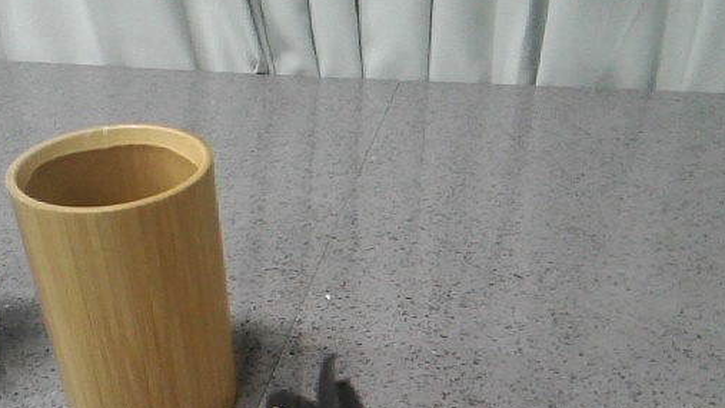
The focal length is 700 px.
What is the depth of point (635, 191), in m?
0.523
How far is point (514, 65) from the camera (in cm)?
72.3
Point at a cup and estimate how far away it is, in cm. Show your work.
Location: (70, 193)
Edge pixels: (43, 315), (223, 264)
Span in pixels = sqrt((223 - 43)^2 + (315 - 264)^2) = 187 px
Physical span ≈ 7.7 cm
Distance = focal length * physical span / span in pixels = 700 * 7.7 / 187 = 28.8 cm
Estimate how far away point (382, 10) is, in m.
0.721
